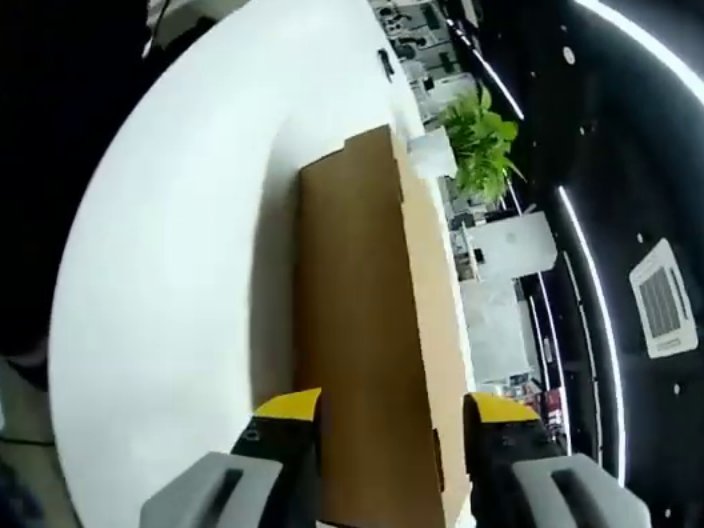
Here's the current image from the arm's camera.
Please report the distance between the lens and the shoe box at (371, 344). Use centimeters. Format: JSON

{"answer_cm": 15.6}

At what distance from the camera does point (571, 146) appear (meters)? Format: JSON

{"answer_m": 2.808}

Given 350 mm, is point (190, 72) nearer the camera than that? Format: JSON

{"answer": true}

